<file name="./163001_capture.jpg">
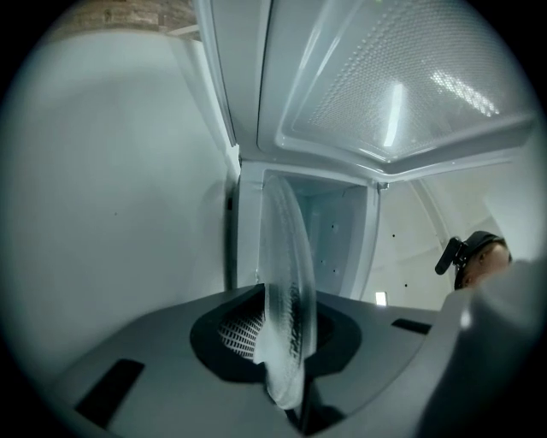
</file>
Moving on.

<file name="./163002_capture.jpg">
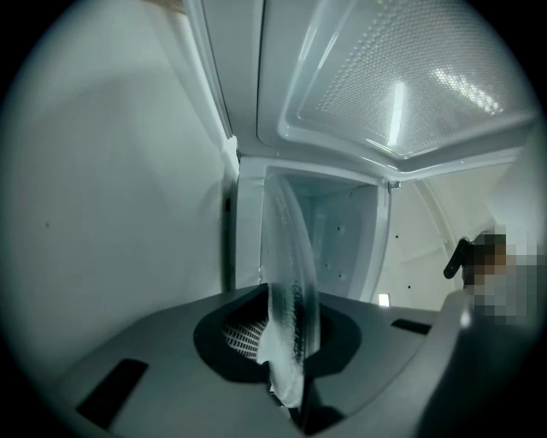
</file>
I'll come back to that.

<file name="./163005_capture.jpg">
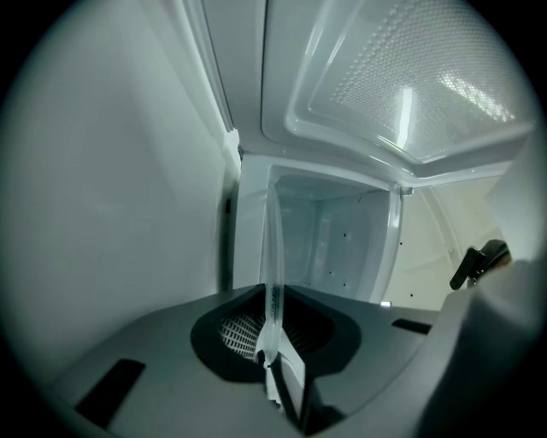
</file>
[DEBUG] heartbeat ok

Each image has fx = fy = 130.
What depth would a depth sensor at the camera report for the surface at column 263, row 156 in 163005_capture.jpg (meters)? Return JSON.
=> {"answer_m": 0.120}
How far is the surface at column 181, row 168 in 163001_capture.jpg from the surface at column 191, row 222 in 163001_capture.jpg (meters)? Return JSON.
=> {"answer_m": 0.037}
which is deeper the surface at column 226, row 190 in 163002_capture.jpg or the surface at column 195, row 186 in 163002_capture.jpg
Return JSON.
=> {"answer": "surface at column 226, row 190 in 163002_capture.jpg"}
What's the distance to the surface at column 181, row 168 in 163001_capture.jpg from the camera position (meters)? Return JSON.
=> {"answer_m": 0.062}
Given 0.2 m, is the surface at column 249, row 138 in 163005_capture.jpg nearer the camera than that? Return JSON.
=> {"answer": true}
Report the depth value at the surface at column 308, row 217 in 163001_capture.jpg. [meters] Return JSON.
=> {"answer_m": 0.432}
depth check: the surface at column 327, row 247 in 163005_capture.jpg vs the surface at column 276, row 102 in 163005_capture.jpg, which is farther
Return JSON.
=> {"answer": "surface at column 327, row 247 in 163005_capture.jpg"}
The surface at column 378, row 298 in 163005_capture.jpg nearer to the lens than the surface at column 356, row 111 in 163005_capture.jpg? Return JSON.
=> {"answer": false}
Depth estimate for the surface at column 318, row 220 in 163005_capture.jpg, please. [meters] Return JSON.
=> {"answer_m": 0.395}
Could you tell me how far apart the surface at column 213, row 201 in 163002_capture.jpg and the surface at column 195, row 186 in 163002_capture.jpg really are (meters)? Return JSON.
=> {"answer_m": 0.035}
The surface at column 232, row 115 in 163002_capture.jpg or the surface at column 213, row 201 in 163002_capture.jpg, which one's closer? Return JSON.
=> {"answer": "surface at column 232, row 115 in 163002_capture.jpg"}
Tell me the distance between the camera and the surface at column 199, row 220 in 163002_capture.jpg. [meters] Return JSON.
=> {"answer_m": 0.092}
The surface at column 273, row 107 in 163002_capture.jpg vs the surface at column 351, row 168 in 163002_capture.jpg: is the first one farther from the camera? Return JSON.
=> {"answer": false}
